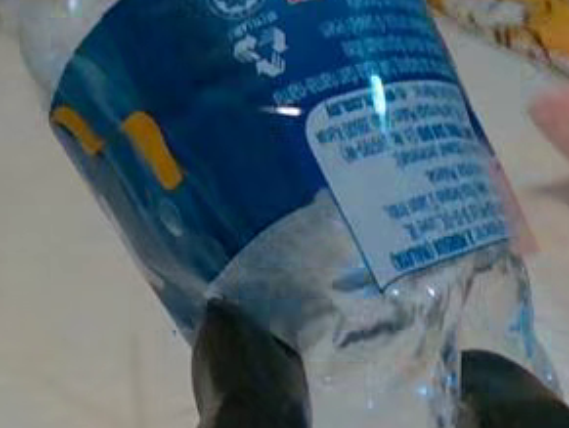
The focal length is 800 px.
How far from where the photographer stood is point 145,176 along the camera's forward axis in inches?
4.17

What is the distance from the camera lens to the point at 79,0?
0.369 ft

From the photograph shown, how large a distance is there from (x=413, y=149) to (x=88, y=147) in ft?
0.15

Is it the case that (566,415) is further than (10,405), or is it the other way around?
(10,405)

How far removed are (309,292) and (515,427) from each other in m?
0.03

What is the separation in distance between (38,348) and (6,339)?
0.91 inches

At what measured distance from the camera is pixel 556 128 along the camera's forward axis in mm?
491

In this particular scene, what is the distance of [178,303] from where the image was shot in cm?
11.1

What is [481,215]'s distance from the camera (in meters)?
0.10

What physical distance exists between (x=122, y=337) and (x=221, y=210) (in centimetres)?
34.6

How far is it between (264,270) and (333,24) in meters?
0.03

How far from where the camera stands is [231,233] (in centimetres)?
10.1

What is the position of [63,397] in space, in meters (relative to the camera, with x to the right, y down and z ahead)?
(-0.109, 0.091, 0.388)

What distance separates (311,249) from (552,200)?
1.476ft

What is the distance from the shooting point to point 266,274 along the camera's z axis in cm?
9.9

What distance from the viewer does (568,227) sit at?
482mm

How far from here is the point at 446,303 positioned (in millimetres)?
97

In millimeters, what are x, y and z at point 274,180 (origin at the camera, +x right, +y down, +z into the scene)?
(-1, -4, 98)

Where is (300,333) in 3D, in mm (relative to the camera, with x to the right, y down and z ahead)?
(2, 15, 98)
